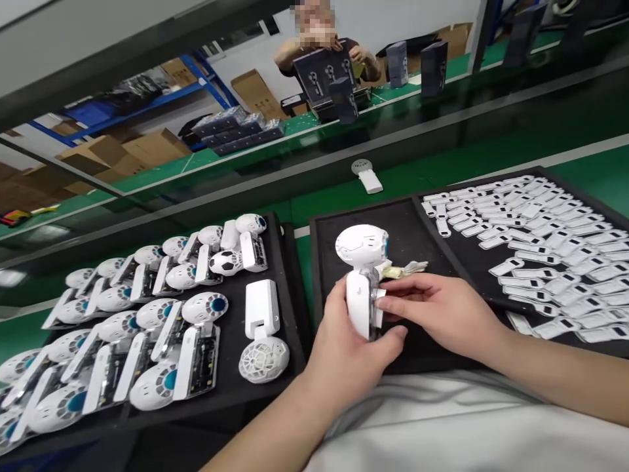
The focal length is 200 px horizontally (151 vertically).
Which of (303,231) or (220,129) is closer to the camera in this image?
(303,231)

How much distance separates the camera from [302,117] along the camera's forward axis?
1180mm

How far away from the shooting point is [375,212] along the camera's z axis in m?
0.502

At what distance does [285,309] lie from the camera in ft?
1.135

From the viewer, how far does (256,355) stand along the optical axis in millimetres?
277

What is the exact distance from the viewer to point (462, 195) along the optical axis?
0.430 m

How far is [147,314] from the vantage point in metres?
0.390

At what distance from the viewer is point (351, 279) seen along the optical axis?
22.2 cm

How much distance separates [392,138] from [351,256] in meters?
0.907

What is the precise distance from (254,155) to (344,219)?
92.9 centimetres

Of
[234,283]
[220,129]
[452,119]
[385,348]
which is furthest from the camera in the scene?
[220,129]

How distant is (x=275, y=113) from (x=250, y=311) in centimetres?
289.2

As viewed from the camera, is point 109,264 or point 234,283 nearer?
point 234,283

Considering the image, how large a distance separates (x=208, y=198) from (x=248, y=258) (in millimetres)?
730

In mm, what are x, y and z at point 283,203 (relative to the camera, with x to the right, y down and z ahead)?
(-103, -149, 722)

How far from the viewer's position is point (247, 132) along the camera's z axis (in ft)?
3.486

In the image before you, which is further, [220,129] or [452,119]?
[220,129]

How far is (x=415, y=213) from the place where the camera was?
444mm

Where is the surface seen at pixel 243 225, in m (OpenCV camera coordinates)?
(-0.149, -0.029, 0.458)

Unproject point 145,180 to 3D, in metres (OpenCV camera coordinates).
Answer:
(-1.025, -0.454, 1.372)

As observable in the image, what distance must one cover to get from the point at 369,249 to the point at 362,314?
93 mm

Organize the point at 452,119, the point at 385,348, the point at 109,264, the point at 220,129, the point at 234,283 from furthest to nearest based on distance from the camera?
the point at 220,129, the point at 452,119, the point at 109,264, the point at 234,283, the point at 385,348

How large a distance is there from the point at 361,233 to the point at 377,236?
0.017m
